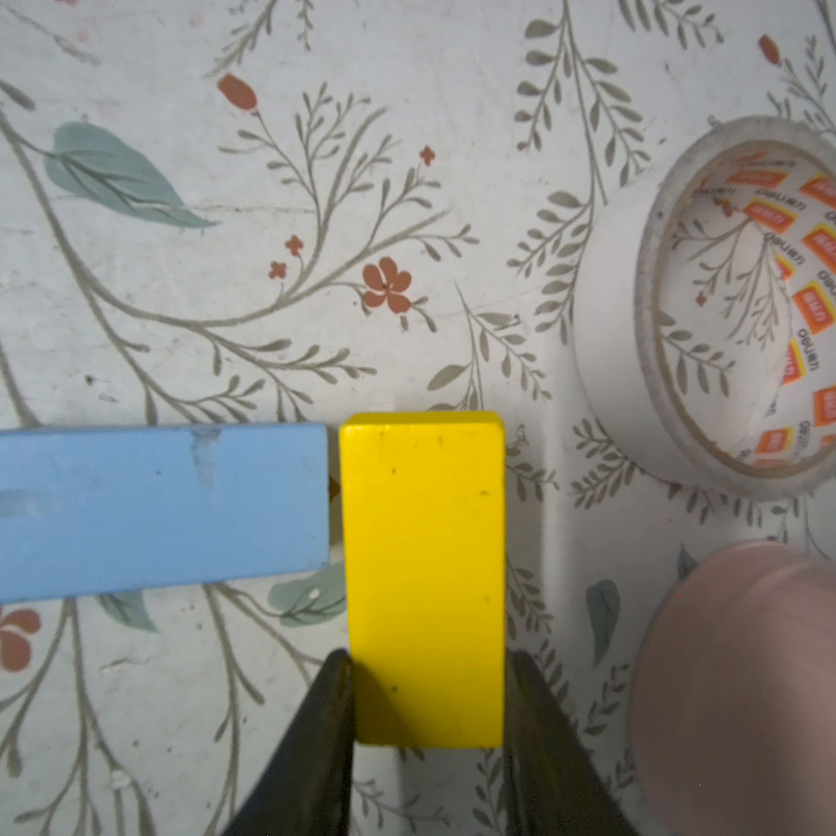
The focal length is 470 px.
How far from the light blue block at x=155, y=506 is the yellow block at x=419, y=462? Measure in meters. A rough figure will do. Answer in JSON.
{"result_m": 0.05}
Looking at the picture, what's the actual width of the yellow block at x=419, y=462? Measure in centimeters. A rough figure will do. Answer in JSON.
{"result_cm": 3}
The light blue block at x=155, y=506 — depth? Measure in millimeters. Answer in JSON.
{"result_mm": 89}
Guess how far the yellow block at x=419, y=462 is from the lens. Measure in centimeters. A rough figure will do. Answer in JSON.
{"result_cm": 8}
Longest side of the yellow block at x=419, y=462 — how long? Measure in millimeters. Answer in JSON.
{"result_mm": 61}
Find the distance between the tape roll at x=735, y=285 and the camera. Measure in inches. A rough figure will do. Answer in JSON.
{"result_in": 6}
